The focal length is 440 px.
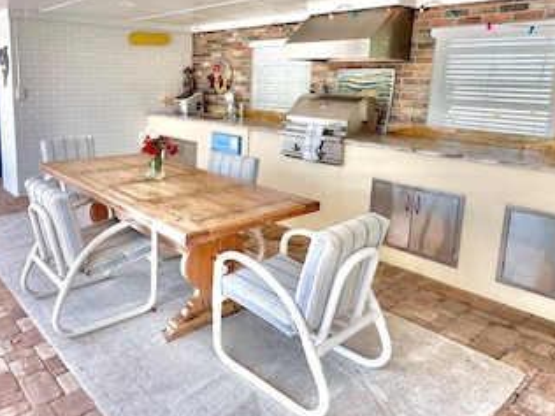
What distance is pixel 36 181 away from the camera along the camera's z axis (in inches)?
98.0

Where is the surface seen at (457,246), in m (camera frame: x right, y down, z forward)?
(1.23, 0.24, 3.63)

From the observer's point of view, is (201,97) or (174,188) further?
(201,97)

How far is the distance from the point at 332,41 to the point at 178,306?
262 cm

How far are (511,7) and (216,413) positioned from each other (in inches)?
145

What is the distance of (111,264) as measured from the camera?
2.52 m

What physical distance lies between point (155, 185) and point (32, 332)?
1.20m

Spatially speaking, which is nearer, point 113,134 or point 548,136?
point 548,136

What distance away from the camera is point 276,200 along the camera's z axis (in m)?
2.86

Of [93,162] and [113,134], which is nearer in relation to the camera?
[93,162]

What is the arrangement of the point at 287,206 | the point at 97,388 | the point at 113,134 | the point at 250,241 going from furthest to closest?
the point at 113,134, the point at 250,241, the point at 287,206, the point at 97,388

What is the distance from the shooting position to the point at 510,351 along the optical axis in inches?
117

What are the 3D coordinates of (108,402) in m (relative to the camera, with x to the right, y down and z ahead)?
(-0.80, 0.89, 2.02)

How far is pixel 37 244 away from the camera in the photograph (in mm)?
2608

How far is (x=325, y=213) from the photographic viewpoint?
4.32 m

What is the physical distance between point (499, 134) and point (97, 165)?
3309 millimetres

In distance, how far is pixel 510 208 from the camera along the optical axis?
334cm

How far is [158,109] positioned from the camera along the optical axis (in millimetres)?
6177

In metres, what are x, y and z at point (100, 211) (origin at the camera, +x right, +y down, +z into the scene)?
(-1.54, 0.03, 3.59)

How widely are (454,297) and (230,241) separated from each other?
1.70 m

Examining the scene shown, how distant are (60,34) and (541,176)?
4901 mm

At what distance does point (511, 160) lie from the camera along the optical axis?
3.35 m

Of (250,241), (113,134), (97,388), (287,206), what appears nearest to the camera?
(97,388)
